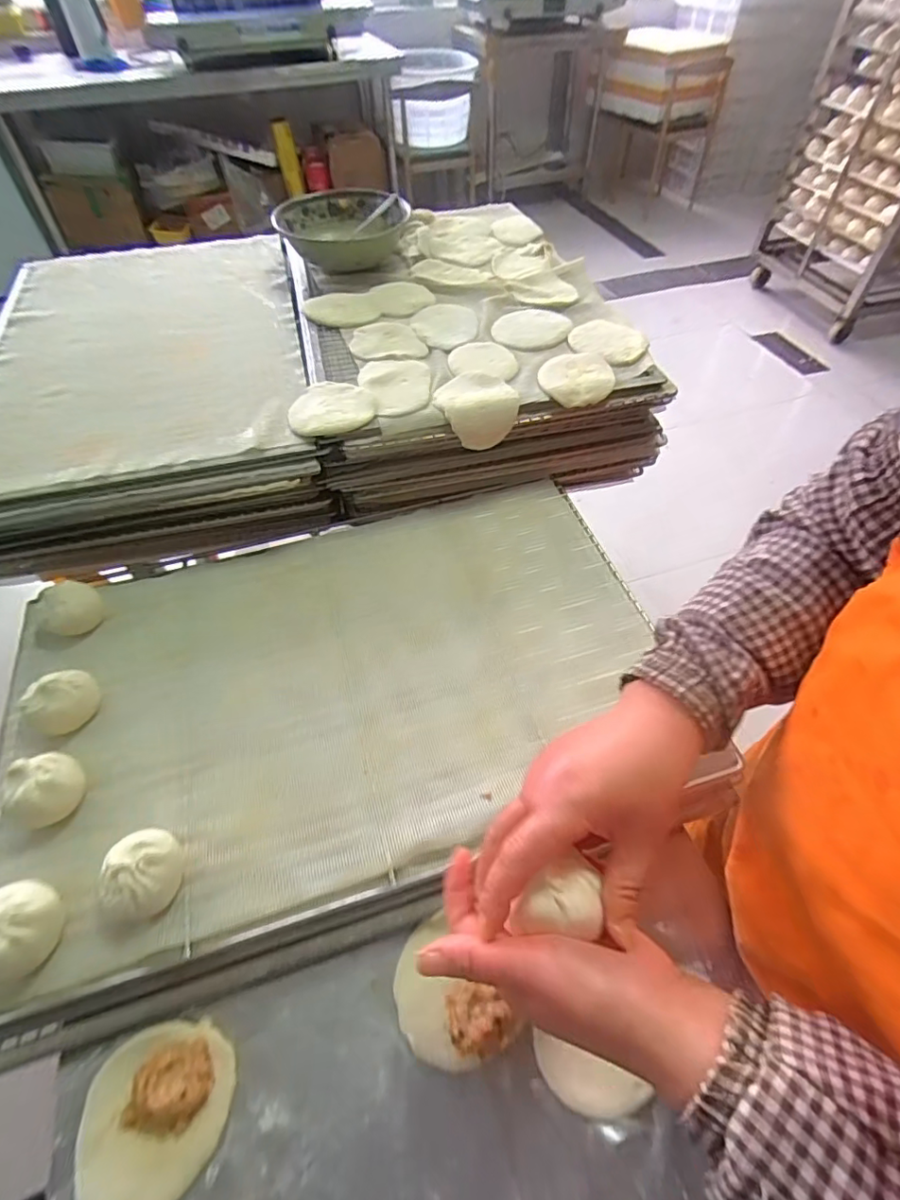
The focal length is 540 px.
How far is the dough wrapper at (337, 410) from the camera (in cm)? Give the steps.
Edges: (287, 414), (376, 406)
Real span: about 9.8 cm
Span in pixels = sqrt((376 - 287)^2 + (414 - 406)^2) = 89 px
Depth = focal length * real span / span in pixels = 540 * 9.8 / 89 = 59.5 cm
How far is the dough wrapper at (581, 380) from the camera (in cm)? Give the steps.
Edges: (537, 380), (615, 380)
Real span: about 9.0 cm
Span in pixels = 615 - 537 = 78 px
Depth = focal length * real span / span in pixels = 540 * 9.0 / 78 = 62.3 cm
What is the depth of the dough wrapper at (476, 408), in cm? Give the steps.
Edges: (455, 377), (500, 443)
Real span: about 9.1 cm
Span in pixels = sqrt((500 - 455)^2 + (443 - 377)^2) = 80 px
Depth = focal length * real span / span in pixels = 540 * 9.1 / 80 = 61.4 cm
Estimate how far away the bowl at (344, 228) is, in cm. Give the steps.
Edges: (270, 218), (410, 218)
Real span: about 21.0 cm
Span in pixels = 410 - 270 = 140 px
Depth = focal length * real span / span in pixels = 540 * 21.0 / 140 = 81.0 cm
